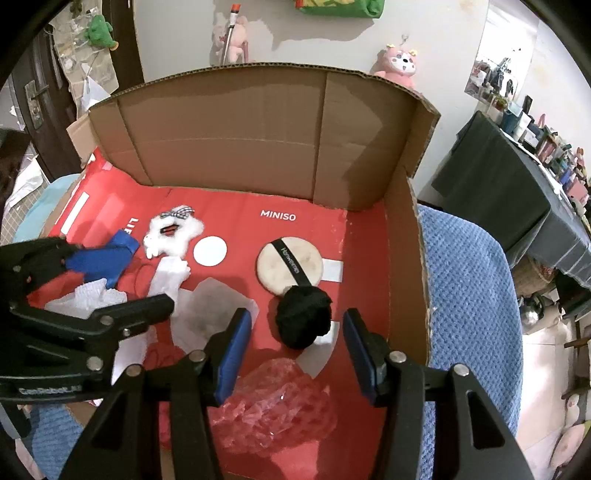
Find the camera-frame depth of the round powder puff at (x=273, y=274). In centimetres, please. 18 cm.
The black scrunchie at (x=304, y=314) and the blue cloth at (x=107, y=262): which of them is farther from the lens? The blue cloth.
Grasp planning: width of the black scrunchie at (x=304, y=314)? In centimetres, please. 4 cm.
